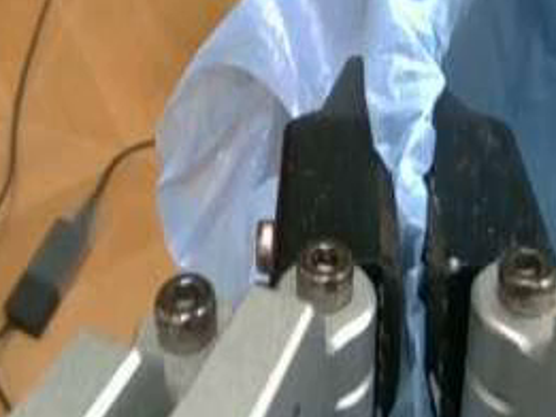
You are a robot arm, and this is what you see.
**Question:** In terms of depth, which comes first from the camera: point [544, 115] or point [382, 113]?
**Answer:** Point [382, 113].

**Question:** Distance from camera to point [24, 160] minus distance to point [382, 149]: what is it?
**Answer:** Approximately 101.3 cm.

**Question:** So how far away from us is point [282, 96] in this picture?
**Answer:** Approximately 12.7 cm.

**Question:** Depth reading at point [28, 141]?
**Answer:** Approximately 113.3 cm.

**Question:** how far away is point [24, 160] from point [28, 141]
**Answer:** Approximately 3.1 cm.

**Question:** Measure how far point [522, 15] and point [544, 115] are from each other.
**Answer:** Approximately 3.3 cm.

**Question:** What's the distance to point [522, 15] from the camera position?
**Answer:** Approximately 18.0 cm.

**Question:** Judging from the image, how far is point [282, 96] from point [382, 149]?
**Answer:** Approximately 3.1 cm.

